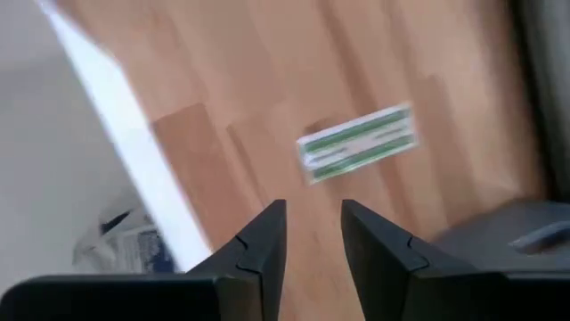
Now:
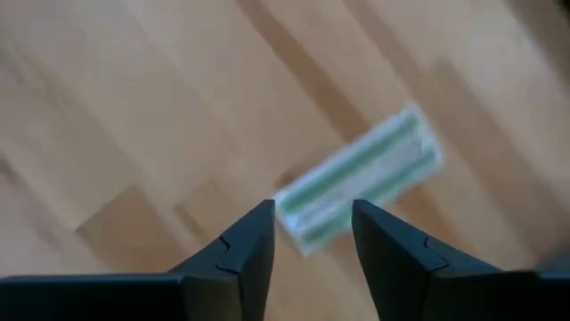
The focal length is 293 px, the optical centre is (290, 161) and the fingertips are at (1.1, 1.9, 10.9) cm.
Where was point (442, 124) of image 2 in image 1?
[422, 122]
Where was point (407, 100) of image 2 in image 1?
[406, 98]
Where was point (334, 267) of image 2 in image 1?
[327, 197]
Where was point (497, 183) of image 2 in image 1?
[443, 170]
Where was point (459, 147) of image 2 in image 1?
[427, 139]
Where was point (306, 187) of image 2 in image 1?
[323, 139]
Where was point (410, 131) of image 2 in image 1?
[401, 119]
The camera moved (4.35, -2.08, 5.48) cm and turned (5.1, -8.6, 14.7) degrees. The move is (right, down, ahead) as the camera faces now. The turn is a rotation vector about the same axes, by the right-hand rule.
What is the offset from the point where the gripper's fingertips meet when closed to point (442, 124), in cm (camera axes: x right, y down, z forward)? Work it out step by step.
Same point in image 1: (422, 122)
Lens distortion: small
With the camera's turn undone = (422, 122) rotated by (-5.1, 8.6, -14.7) degrees = (464, 106)
Parallax in x = 464 - 442 = 22 px
Pixels from centre = 464 - 290 = 174 px
Depth = (focal length * move right - pixels from centre * move ahead) / parallax = (293 * 4.35 - 174 * 5.48) / 22 = (1274.55 - 953.52) / 22 = 321.03 / 22 = 14.6 cm
Right of the camera = (x - centre x) * depth / focal length = (442 - 290) * 14.6 / 293 = 7.6 cm
Down from the camera = (y - centre y) * depth / focal length = (124 - 161) * 14.6 / 293 = -1.8 cm
Offset = (right, down, depth) - fingertips = (7.6, -1.8, 14.6) - (1.1, 1.9, 10.9) = (6.5, -3.7, 3.7) cm
Between the fingers? no
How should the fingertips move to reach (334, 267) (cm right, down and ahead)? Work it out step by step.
Same point in image 1: (327, 197)
Lens distortion: small
With the camera's turn undone = (327, 197) rotated by (-5.1, 8.6, -14.7) degrees = (385, 208)
Parallax in y = 208 - 267 = -59 px
Pixels from centre = 208 - 161 = 47 px
Depth = (focal length * move down - pixels from centre * move ahead) / parallax = (293 * (-2.08) - 47 * 5.48) / (-59) = (-609.44 - 257.56) / (-59) = -867 / (-59) = 14.7 cm
Right of the camera = (x - centre x) * depth / focal length = (334 - 290) * 14.7 / 293 = 2.2 cm
Down from the camera = (y - centre y) * depth / focal length = (267 - 161) * 14.7 / 293 = 5.3 cm
Offset = (right, down, depth) - fingertips = (2.2, 5.3, 14.7) - (1.1, 1.9, 10.9) = (1.1, 3.4, 3.8) cm
Between the fingers? no
